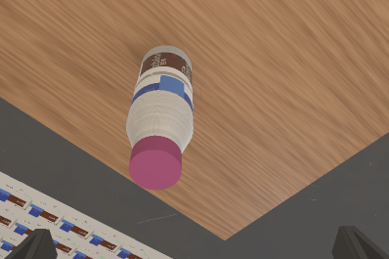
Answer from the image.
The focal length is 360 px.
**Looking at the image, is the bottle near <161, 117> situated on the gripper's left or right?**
Left.

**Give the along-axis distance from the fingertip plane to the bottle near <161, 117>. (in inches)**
3.8 in.

